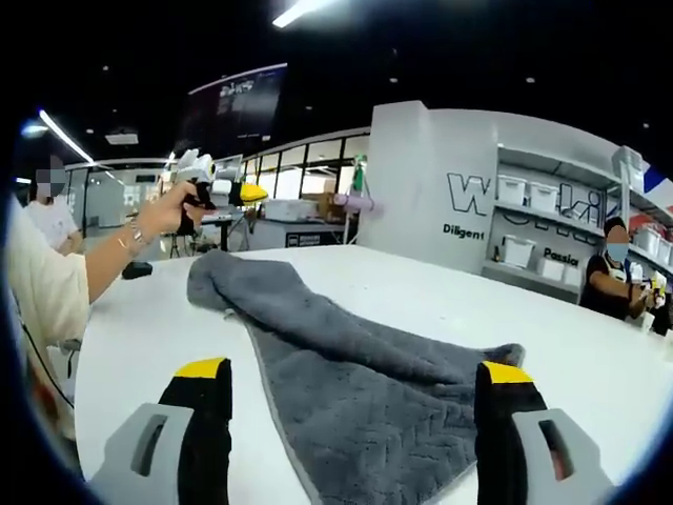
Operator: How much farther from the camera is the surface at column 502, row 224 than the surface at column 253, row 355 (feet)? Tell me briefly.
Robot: Something like 5.9 ft.
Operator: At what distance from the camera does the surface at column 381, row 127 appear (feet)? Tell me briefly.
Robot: Roughly 8.7 ft from the viewpoint.
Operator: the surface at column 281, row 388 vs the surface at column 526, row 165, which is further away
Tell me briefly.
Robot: Looks like the surface at column 526, row 165.
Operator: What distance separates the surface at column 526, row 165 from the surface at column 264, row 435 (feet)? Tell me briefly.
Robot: Straight line: 8.9 ft.
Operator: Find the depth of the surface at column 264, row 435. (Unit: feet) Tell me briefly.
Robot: 0.5 ft or so.
